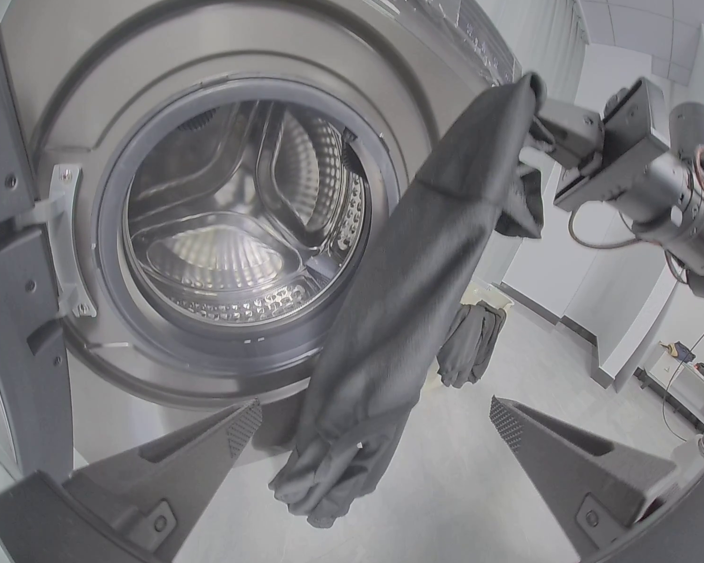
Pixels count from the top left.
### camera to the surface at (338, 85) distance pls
~7.2 inches.

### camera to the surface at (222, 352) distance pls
~11.0 inches.

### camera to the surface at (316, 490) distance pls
~9.3 inches.

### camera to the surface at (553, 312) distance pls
~73.3 inches.

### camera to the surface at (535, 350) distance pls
~50.2 inches.

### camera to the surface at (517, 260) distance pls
~80.5 inches.

